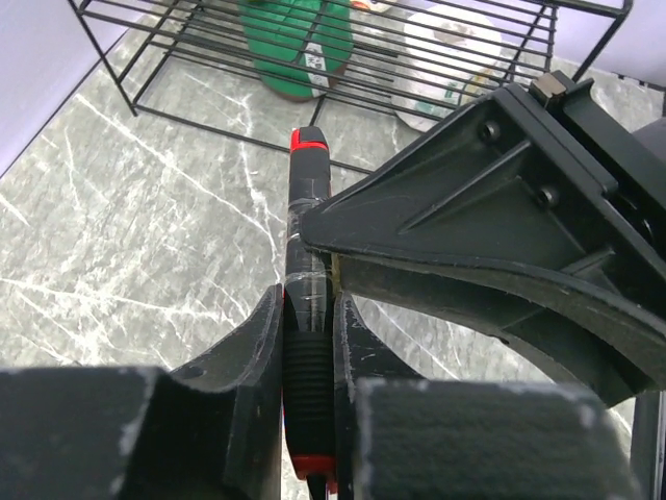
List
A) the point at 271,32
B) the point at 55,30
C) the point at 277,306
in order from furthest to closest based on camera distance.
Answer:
1. the point at 55,30
2. the point at 271,32
3. the point at 277,306

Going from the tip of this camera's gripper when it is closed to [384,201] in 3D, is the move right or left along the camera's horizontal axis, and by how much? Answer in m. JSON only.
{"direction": "right", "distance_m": 0.024}

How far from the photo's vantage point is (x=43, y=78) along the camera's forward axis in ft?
1.555

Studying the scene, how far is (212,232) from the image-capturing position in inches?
17.28

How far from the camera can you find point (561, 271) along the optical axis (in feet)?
0.368

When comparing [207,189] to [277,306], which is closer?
[277,306]

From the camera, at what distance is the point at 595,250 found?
0.115 metres

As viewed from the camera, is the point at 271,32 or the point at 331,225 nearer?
the point at 331,225

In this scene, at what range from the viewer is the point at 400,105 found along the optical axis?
1.595 ft

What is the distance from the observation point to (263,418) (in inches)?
2.87

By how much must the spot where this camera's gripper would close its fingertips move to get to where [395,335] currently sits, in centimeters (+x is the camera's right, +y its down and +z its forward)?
(7.0, 6.5, 25.5)

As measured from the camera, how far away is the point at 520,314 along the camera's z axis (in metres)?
0.155

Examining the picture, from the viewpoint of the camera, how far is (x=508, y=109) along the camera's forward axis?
12.8 cm

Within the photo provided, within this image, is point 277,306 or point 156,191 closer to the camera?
point 277,306

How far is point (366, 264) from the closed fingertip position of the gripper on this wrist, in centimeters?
3.2

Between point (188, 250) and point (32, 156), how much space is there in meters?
0.226

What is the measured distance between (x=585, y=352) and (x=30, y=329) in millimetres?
457

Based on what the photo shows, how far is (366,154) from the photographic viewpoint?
48.6 centimetres

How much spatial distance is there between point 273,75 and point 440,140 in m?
0.384

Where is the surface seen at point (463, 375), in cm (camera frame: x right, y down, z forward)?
(12.7, 11.8, 39.1)

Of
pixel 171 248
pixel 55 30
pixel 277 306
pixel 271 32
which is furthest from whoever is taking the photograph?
pixel 55 30

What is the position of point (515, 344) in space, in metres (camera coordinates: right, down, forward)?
(0.072, 0.036, 0.159)

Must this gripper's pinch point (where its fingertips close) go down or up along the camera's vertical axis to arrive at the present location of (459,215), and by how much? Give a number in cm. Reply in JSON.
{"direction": "up", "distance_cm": 3.0}

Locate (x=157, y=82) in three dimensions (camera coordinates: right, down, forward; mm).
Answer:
(-222, -217, 516)

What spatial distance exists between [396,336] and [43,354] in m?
0.339

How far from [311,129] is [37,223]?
396 millimetres

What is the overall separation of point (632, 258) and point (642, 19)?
2.036ft
